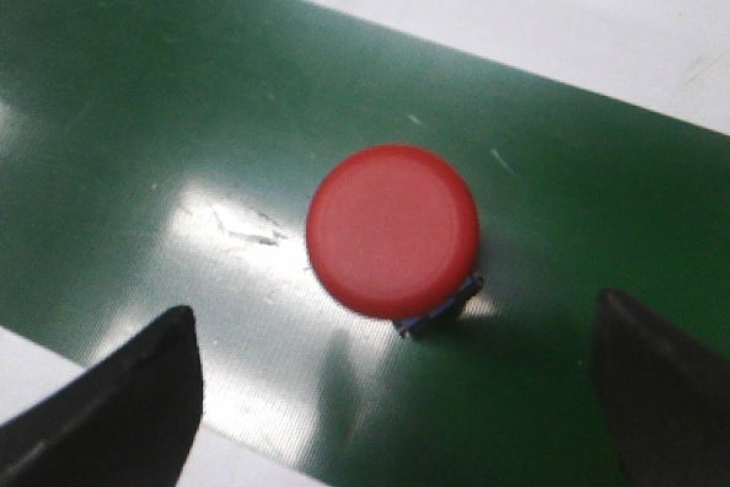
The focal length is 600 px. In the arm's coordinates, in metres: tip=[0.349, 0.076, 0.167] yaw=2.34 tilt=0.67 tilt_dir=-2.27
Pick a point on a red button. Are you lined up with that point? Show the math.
Red button: at (391, 224)
Going straight down, the gripper lands at: (424, 356)
Error right in the image ≈ -0.002 m
Error up in the image ≈ 0.023 m
Image right, in the arm's axes = (cos(yaw), sin(yaw)) = (cos(2.34), sin(2.34)) = (-0.696, 0.718)
Image up, in the arm's axes = (-sin(yaw), cos(yaw)) = (-0.718, -0.696)
Move = error right · image right + error up · image up = -0.002 · (-0.696, 0.718) + 0.023 · (-0.718, -0.696) = (-0.015, -0.017) m
Goal = tip + move = (0.349, 0.076) + (-0.015, -0.017) = (0.334, 0.059) m
Length of the move = √((-0.015)² + (-0.017)²) = 0.023 m
Lined up (within 0.02 m)? 0.023 ≥ 0.02, so no
